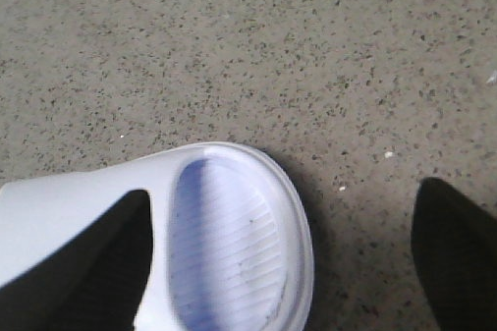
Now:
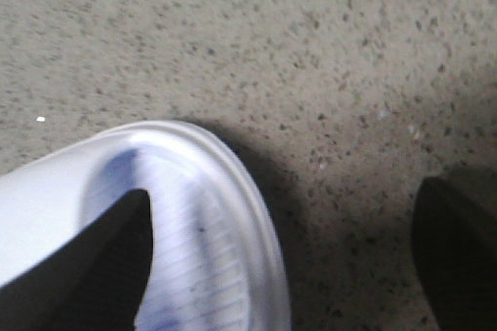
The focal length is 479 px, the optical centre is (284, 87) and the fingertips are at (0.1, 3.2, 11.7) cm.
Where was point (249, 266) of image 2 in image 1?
[287, 245]
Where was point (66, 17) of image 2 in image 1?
[150, 60]
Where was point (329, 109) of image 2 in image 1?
[351, 147]
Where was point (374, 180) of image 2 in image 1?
[380, 201]
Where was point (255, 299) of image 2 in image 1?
[290, 266]
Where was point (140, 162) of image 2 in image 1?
[208, 170]
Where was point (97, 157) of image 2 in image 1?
[181, 161]
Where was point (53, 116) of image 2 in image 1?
[132, 135]
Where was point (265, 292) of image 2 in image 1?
[298, 262]
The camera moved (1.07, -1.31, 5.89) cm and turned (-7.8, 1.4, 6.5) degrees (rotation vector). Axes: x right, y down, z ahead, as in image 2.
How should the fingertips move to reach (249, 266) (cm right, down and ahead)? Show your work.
Same point in image 1: (287, 245)
Lens distortion: small
Corrected for the turn = (287, 245) rotated by (7.8, -1.4, -6.5) degrees = (289, 175)
Shift in y = 175 - 266 = -91 px
Pixels from centre = 175 - 87 = 88 px
Depth = (focal length × move down - pixels from centre × move ahead) / shift = (479 × (-1.31) - 88 × 5.89) / (-91) = (-627.49 - 518.32) / (-91) = -1145.81 / (-91) = 12.6 cm
Right of the camera = (x - centre x) × depth / focal length = (249 - 284) × 12.6 / 479 = -0.9 cm
Down from the camera = (y - centre y) × depth / focal length = (266 - 87) × 12.6 / 479 = 4.7 cm
From the fingertips = (right, down, depth) - fingertips = (-0.9, 4.7, 12.6) - (0.1, 3.2, 11.7) = (-1.0, 1.5, 0.9) cm
Would closing now pinch that exact spot? maybe
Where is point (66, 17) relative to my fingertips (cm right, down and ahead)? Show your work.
Same point in image 1: (150, 60)
Lens distortion: small
Corrected for the turn = (150, 60) rotated by (7.8, -1.4, -6.5) degrees = (129, 10)
Shift in x = 129 - 66 = 63 px
Pixels from centre = 129 - 284 = -155 px
Depth = (focal length × move right - pixels from centre × move ahead) / shift = (479 × 1.07 - (-155) × 5.89) / 63 = (512.53 - (-912.95)) / 63 = 1425.48 / 63 = 22.6 cm
Right of the camera = (x - centre x) × depth / focal length = (66 - 284) × 22.6 / 479 = -10.3 cm
Down from the camera = (y - centre y) × depth / focal length = (17 - 87) × 22.6 / 479 = -3.3 cm
From the fingertips = (right, down, depth) - fingertips = (-10.3, -3.3, 22.6) - (0.1, 3.2, 11.7) = (-10.4, -6.5, 10.9) cm
Would closing now pinch that exact spot? no
